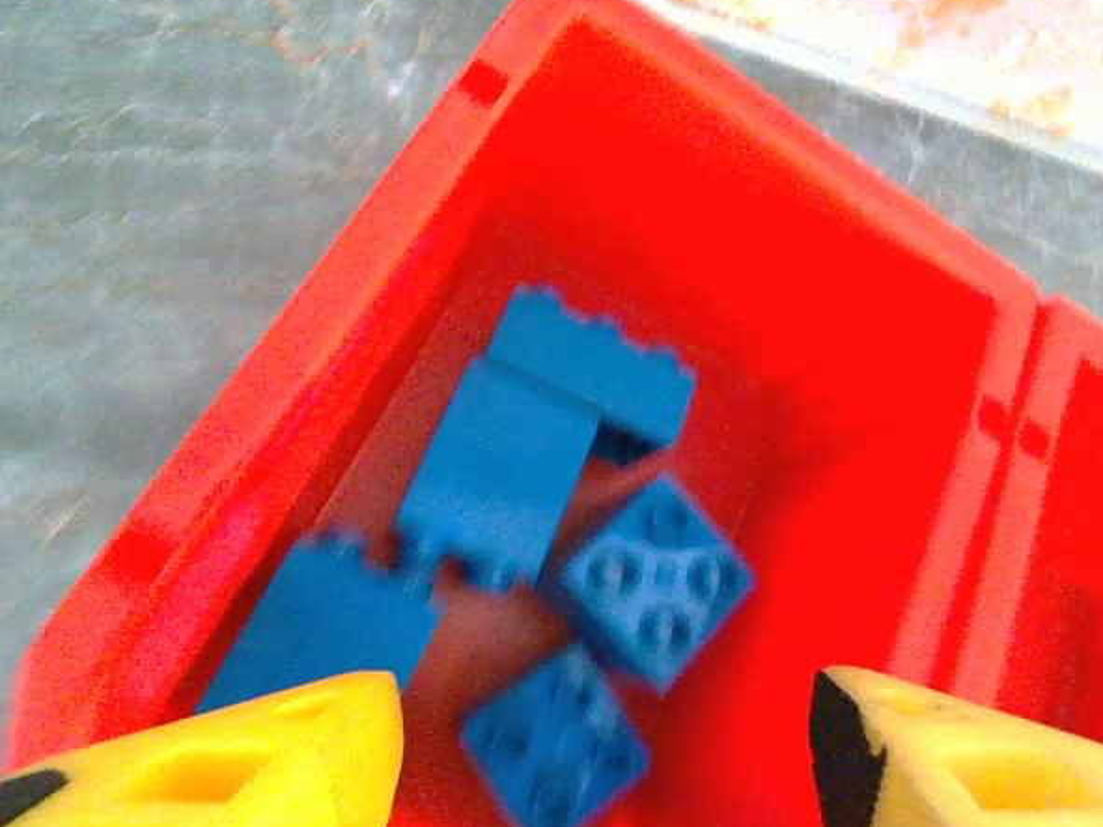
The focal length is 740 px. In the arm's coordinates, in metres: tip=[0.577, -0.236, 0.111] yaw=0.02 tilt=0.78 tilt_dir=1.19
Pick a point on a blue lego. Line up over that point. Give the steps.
Blue lego: at (557, 751)
Spot straight below the gripper: (470, 674)
Gap right in the picture ≈ 0.015 m
Gap up in the picture ≈ -0.014 m
Picture right, in the arm's axes = (cos(yaw), sin(yaw)) = (cos(0.02), sin(0.02)) = (1.000, 0.020)
Picture up, in the arm's axes = (-sin(yaw), cos(yaw)) = (-0.020, 1.000)
Move = gap right × picture right + gap up × picture up = 0.015 × (1.000, 0.020) + (-0.014) × (-0.020, 1.000) = (0.015, -0.014) m
Goal = tip + move = (0.577, -0.236) + (0.015, -0.014) = (0.592, -0.250) m
Distance to move = √(0.015² + (-0.014)²) = 0.021 m
Lined up before the move (within 0.02 m)? 0.021 ≥ 0.02, so no
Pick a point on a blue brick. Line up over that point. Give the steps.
Blue brick: at (657, 579)
Spot straight below the gripper: (470, 674)
Gap right in the picture ≈ 0.031 m
Gap up in the picture ≈ 0.020 m
Picture right, in the arm's axes = (cos(yaw), sin(yaw)) = (cos(0.02), sin(0.02)) = (1.000, 0.020)
Picture up, in the arm's axes = (-sin(yaw), cos(yaw)) = (-0.020, 1.000)
Move = gap right × picture right + gap up × picture up = 0.031 × (1.000, 0.020) + 0.020 × (-0.020, 1.000) = (0.031, 0.021) m
Goal = tip + move = (0.577, -0.236) + (0.031, 0.021) = (0.608, -0.215) m
Distance to move = √(0.031² + 0.021²) = 0.037 m
Lined up before the move (within 0.02 m)? 0.037 ≥ 0.02, so no
